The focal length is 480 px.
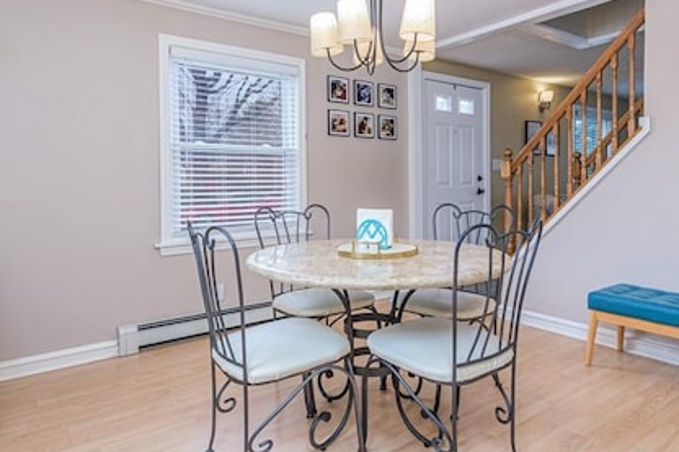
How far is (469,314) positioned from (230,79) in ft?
8.05

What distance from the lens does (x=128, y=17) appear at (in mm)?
3090

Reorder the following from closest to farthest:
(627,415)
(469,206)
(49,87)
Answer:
1. (627,415)
2. (49,87)
3. (469,206)

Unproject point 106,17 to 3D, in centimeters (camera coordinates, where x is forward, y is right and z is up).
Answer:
(302, -148, 134)

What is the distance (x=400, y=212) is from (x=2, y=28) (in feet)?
10.8

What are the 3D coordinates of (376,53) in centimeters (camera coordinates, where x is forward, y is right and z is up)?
(212, 17, 79)

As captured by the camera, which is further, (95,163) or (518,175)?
(518,175)

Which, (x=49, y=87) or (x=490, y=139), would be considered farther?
(x=490, y=139)

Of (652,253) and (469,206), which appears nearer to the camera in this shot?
(652,253)

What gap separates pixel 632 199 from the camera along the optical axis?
9.90ft

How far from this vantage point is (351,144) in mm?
4176

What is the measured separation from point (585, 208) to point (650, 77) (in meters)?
0.94

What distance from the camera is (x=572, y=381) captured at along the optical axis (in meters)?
2.69

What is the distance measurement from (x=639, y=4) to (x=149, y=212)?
184 inches

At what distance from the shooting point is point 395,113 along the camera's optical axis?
4.45 meters

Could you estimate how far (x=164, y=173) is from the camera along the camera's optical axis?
3.31 m

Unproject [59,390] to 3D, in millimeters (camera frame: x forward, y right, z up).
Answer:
(2745, -1499, -873)

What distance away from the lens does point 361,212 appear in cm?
228

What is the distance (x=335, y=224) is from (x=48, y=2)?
251 centimetres

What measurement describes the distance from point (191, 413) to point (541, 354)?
2095 millimetres

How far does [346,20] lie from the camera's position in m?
1.98

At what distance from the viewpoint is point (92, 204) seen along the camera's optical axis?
3.08 metres

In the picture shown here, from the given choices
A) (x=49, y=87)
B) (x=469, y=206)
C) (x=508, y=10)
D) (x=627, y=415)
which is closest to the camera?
(x=627, y=415)
